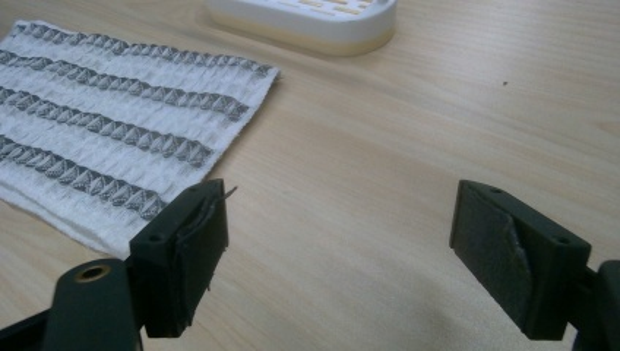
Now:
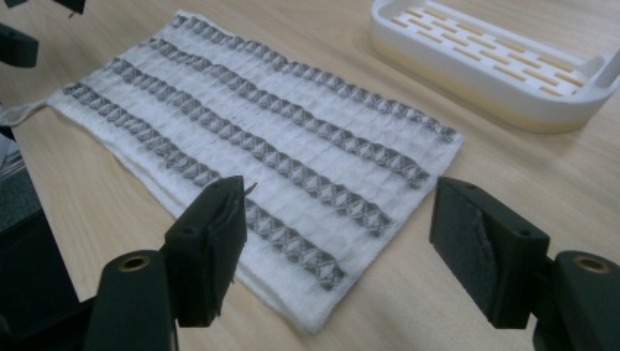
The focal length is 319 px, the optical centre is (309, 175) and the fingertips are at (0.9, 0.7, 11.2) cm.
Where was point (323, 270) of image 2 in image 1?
[145, 205]
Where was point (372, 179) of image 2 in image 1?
[196, 121]
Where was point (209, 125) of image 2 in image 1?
[47, 114]
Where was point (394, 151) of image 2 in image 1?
[216, 94]
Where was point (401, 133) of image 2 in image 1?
[223, 79]
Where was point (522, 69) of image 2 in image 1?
[333, 7]
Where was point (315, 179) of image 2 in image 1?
[146, 135]
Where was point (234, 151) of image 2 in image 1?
[70, 130]
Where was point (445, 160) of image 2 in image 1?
[262, 91]
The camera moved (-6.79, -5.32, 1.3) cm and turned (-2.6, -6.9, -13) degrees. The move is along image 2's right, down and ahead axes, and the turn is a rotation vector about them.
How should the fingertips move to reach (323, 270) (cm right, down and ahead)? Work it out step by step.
Same point in image 1: (145, 205)
Lens distortion: small
With the camera's turn undone = (145, 205) rotated by (2.6, 6.9, 13) degrees = (190, 158)
Disparity in x = 190 − 323 = -133 px
Pixels from centre = 190 − 309 = -119 px
Depth = (focal length × move right − pixels from centre × move ahead) ÷ disparity = (319 × (-6.79) − (-119) × 1.3) ÷ (-133) = (-2166.01 − (-154.7)) ÷ (-133) = -2011.31 ÷ (-133) = 15.1 cm
Right of the camera = (x − centre x) × depth ÷ focal length = (323 − 309) × 15.1 ÷ 319 = 0.7 cm
Down from the camera = (y − centre y) × depth ÷ focal length = (270 − 175) × 15.1 ÷ 319 = 4.5 cm
From the fingertips = (right, down, depth) − fingertips = (0.7, 4.5, 15.1) − (0.9, 0.7, 11.2) = (-0.2, 3.8, 3.9) cm
Would the fingertips close on that exact spot? no
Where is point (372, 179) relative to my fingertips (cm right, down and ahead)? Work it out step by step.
Same point in image 1: (196, 121)
Lens distortion: small
With the camera's turn undone = (196, 121) rotated by (2.6, 6.9, 13) degrees = (253, 89)
Disparity in x = 253 − 372 = -119 px
Pixels from centre = 253 − 309 = -56 px
Depth = (focal length × move right − pixels from centre × move ahead) ÷ disparity = (319 × (-6.79) − (-56) × 1.3) ÷ (-119) = (-2166.01 − (-72.8)) ÷ (-119) = -2093.21 ÷ (-119) = 17.6 cm
Right of the camera = (x − centre x) × depth ÷ focal length = (372 − 309) × 17.6 ÷ 319 = 3.5 cm
Down from the camera = (y − centre y) × depth ÷ focal length = (179 − 175) × 17.6 ÷ 319 = 0.2 cm
From the fingertips = (right, down, depth) − fingertips = (3.5, 0.2, 17.6) − (0.9, 0.7, 11.2) = (2.6, -0.5, 6.4) cm
Would the fingertips close on that exact spot? no
